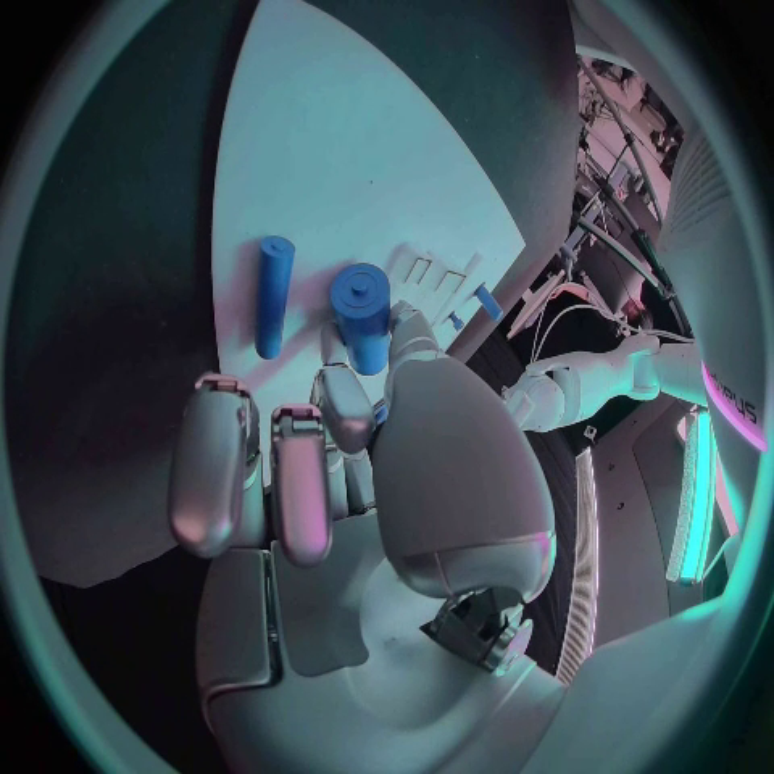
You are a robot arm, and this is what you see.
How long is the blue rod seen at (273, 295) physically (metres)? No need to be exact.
0.05 metres
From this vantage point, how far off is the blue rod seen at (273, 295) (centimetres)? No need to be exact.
8 centimetres
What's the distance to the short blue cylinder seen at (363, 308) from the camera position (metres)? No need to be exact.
0.11 metres
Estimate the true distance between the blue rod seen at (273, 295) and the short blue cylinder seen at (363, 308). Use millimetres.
47 millimetres
